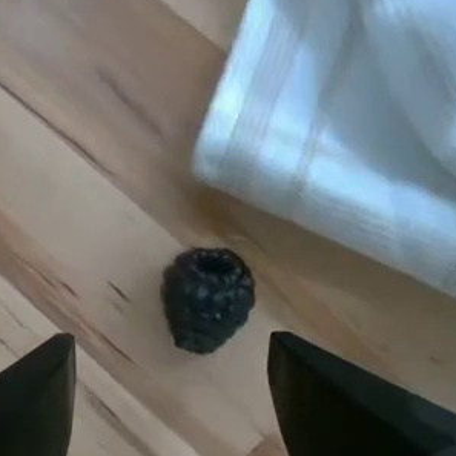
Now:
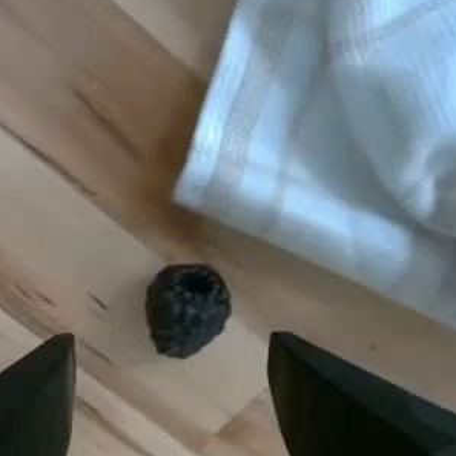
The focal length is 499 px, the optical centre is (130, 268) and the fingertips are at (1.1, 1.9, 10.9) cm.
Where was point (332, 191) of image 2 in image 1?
[372, 164]
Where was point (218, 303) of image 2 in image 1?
[238, 287]
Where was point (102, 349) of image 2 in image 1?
[120, 343]
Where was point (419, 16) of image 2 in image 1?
out of view
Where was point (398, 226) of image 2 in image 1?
[454, 205]
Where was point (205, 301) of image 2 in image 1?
[221, 282]
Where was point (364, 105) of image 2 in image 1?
[399, 53]
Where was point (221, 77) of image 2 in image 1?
[243, 41]
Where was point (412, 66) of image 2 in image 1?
[452, 2]
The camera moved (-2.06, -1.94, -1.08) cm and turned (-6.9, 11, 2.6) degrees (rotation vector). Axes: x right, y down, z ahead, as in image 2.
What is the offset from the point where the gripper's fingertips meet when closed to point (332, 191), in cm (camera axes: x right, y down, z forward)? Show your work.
In image 1: (372, 164)
Lens distortion: small
Without the rotation = (372, 164) rotated by (6.9, -11, -2.6) degrees = (262, 100)
Disparity in y = 100 − 191 = -91 px
Pixels from centre = 100 − 268 = -168 px
Depth = (focal length × move down − pixels from centre × move ahead) ÷ disparity = (499 × (-1.94) − (-168) × (-1.08)) ÷ (-91) = (-968.06 − 181.44) ÷ (-91) = -1149.5 ÷ (-91) = 12.6 cm
Right of the camera = (x − centre x) × depth ÷ focal length = (332 − 130) × 12.6 ÷ 499 = 5.1 cm
Down from the camera = (y − centre y) × depth ÷ focal length = (191 − 268) × 12.6 ÷ 499 = -1.9 cm
From the fingertips = (right, down, depth) − fingertips = (5.1, -1.9, 12.6) − (1.1, 1.9, 10.9) = (4.0, -3.8, 1.7) cm
Would closing now pinch that exact spot? no
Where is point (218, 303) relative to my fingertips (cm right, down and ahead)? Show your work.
In image 1: (238, 287)
Lens distortion: small
Without the rotation = (238, 287) rotated by (6.9, -11, -2.6) degrees = (140, 224)
Disparity in y = 224 − 303 = -79 px
Pixels from centre = 224 − 268 = -44 px
Depth = (focal length × move down − pixels from centre × move ahead) ÷ disparity = (499 × (-1.94) − (-44) × (-1.08)) ÷ (-79) = (-968.06 − 47.52) ÷ (-79) = -1015.58 ÷ (-79) = 12.9 cm
Right of the camera = (x − centre x) × depth ÷ focal length = (218 − 130) × 12.9 ÷ 499 = 2.3 cm
Down from the camera = (y − centre y) × depth ÷ focal length = (303 − 268) × 12.9 ÷ 499 = 0.9 cm
From the fingertips = (right, down, depth) − fingertips = (2.3, 0.9, 12.9) − (1.1, 1.9, 10.9) = (1.2, -1.0, 2.0) cm
Would closing now pinch that exact spot? no
